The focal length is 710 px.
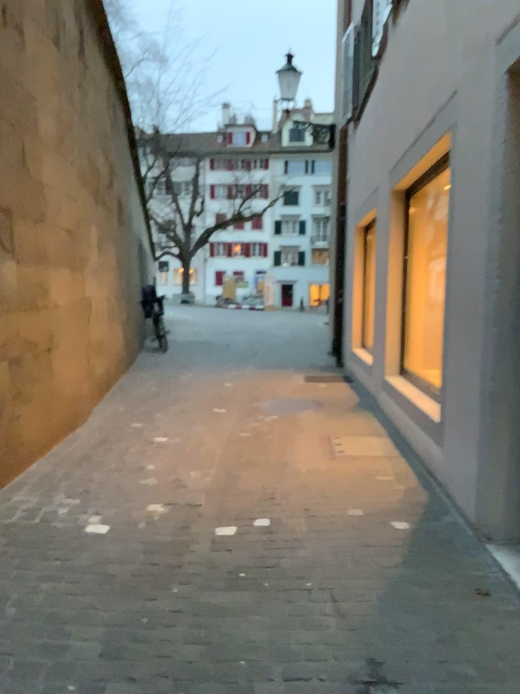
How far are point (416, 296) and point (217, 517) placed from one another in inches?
71.2

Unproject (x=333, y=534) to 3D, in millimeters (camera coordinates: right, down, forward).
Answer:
(353, 901, 3380)

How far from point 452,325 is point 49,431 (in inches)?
115

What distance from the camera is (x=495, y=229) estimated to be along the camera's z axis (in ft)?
10.4

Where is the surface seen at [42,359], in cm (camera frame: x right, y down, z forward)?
(-147, 8, 480)

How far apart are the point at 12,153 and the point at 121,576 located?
274 cm

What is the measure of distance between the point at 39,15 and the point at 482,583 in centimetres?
463

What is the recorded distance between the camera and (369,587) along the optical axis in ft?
9.16

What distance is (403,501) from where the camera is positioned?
383cm

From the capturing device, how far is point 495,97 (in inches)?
122

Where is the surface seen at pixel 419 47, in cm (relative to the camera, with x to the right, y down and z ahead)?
(105, -197, 468)

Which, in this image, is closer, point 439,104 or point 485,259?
point 485,259

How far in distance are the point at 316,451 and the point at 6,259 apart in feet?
7.84

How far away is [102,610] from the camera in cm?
262

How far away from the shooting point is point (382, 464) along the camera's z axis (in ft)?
15.0

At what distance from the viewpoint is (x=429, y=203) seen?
412 centimetres

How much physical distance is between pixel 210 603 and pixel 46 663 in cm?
66

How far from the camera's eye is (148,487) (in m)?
4.13

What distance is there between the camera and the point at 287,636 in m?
2.42
